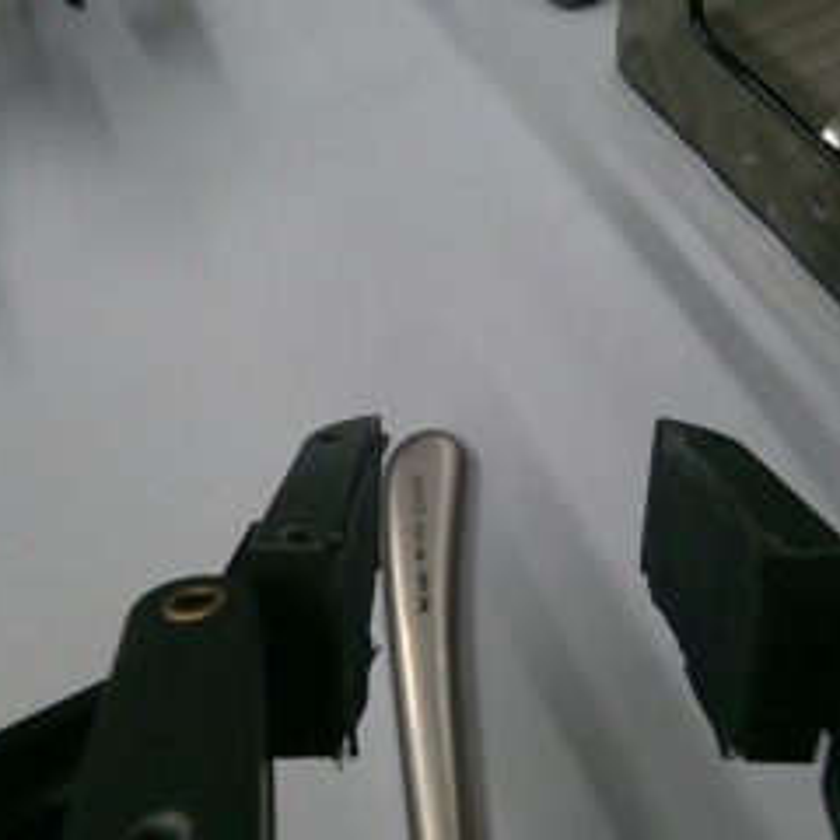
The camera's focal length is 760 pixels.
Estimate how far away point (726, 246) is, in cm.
17.9
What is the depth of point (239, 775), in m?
0.051
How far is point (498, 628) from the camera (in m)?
0.148
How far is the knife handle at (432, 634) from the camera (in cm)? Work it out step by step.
True size ≈ 1.3 cm
Endpoints: (391, 636), (457, 634)
Apparent size = √((457 - 391)² + (636 - 634)²) = 66 px
Depth = focal length × true size / apparent size = 760 × 1.3 / 66 = 15.0 cm
